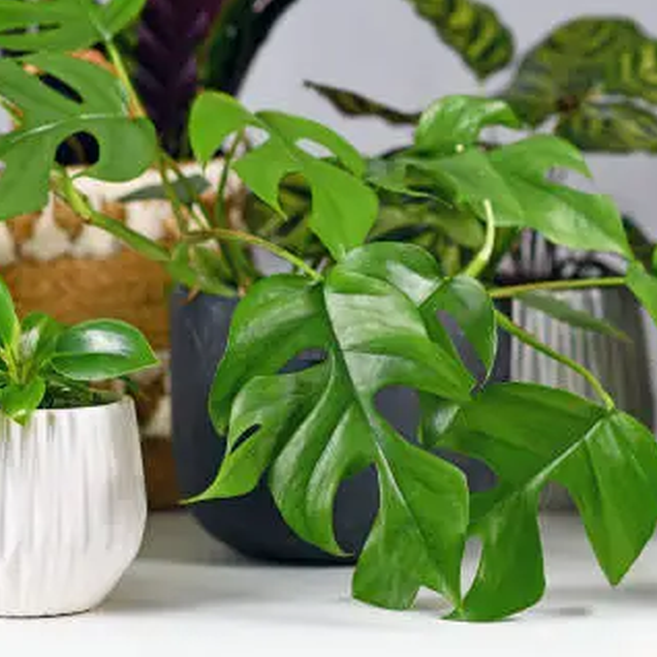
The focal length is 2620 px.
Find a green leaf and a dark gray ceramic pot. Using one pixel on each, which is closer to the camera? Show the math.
Green leaf: pixel (350, 420), depth ≈ 116.3 cm
Dark gray ceramic pot: pixel (207, 447), depth ≈ 129.9 cm
Depths: 116.3 < 129.9
Closer to the camera: green leaf
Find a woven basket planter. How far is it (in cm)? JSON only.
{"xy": [94, 290], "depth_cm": 144.2}
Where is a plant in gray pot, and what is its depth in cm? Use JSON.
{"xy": [583, 114], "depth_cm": 147.7}
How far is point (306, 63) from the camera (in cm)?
175.2
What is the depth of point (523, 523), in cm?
119.4
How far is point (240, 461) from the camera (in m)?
1.16
